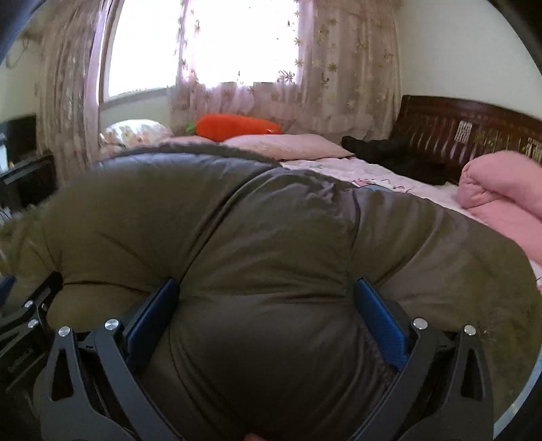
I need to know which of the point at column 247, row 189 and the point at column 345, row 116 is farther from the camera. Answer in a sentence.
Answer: Of the point at column 247, row 189 and the point at column 345, row 116, the one sitting further away is the point at column 345, row 116.
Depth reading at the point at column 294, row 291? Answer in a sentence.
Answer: Measured from the camera, the point at column 294, row 291 is 9.3 centimetres away.
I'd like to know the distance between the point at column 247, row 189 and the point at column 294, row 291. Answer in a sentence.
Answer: The real-world distance between the point at column 247, row 189 and the point at column 294, row 291 is approximately 6.1 centimetres.
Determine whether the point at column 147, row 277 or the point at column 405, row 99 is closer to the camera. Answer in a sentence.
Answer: Measured from the camera, the closer of the point at column 147, row 277 and the point at column 405, row 99 is the point at column 147, row 277.
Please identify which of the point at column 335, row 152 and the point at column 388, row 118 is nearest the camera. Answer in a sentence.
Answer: Between the point at column 335, row 152 and the point at column 388, row 118, the one that comes first in depth is the point at column 335, row 152.
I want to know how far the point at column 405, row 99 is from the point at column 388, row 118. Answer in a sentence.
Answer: Taking depth into account, the point at column 405, row 99 and the point at column 388, row 118 are 25.1 centimetres apart.
